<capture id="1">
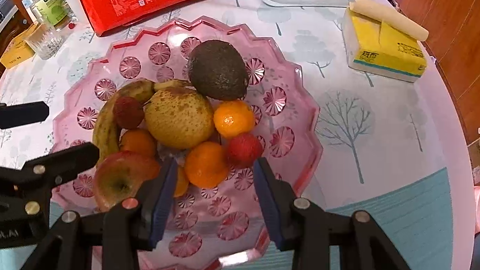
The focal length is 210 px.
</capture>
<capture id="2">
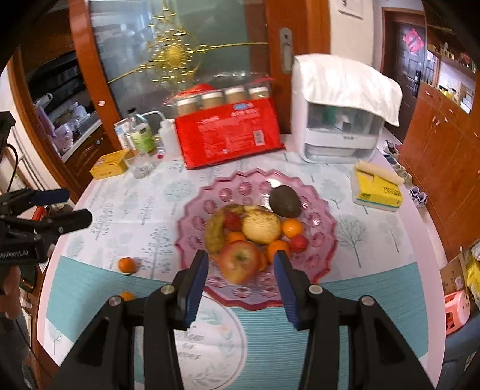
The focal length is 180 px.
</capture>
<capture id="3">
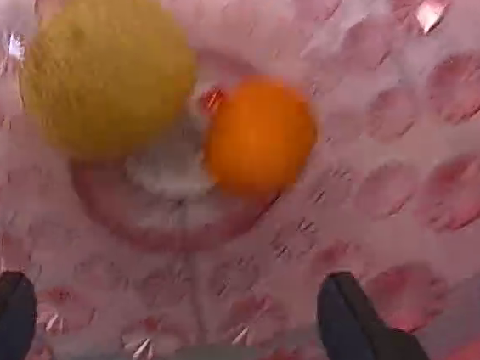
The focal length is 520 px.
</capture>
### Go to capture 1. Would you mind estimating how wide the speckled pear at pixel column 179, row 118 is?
~6.9 cm

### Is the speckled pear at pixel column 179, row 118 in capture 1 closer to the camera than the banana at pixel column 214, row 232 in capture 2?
Yes

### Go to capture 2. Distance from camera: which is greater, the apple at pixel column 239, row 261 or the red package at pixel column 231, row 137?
The red package

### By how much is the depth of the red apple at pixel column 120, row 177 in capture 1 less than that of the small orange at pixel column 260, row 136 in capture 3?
2.9 cm

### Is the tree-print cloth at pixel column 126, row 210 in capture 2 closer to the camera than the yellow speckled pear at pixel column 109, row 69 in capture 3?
No

